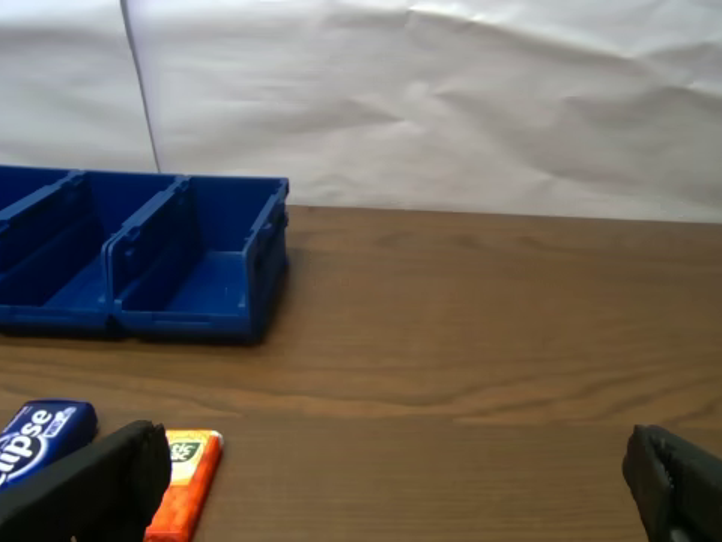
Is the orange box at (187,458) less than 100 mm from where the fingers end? no
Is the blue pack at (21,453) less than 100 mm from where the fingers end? no
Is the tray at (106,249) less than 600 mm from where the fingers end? yes
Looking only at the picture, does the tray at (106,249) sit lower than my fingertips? no
